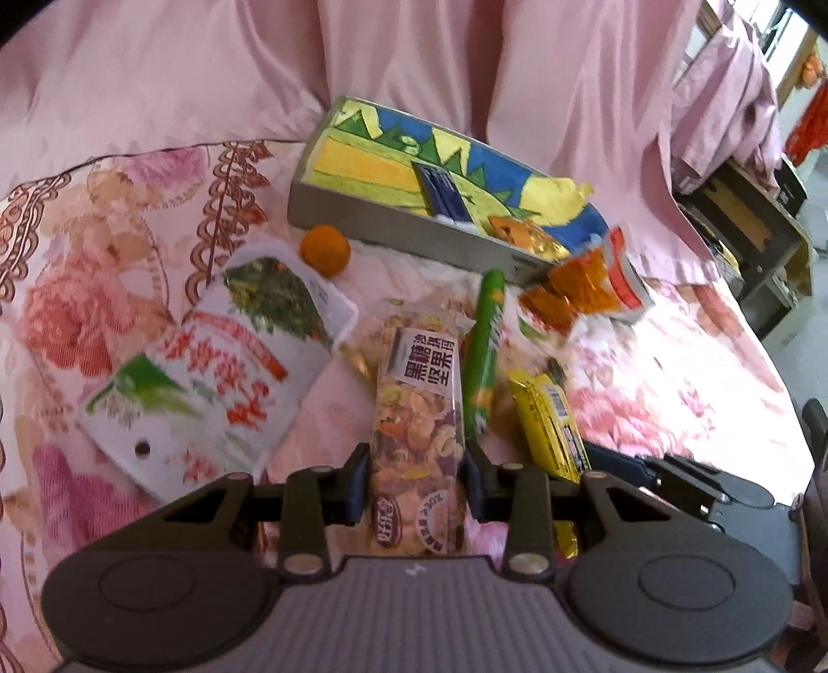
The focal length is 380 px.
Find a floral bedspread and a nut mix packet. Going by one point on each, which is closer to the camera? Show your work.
Floral bedspread: at (113, 246), depth ≈ 17.2 cm
Nut mix packet: at (418, 498), depth ≈ 11.7 cm
Depths: 11.7 < 17.2
Answer: nut mix packet
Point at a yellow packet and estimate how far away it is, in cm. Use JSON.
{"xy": [544, 412], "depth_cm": 20.2}
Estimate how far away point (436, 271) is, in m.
0.284
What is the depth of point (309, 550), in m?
0.062
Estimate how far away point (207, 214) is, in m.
0.224
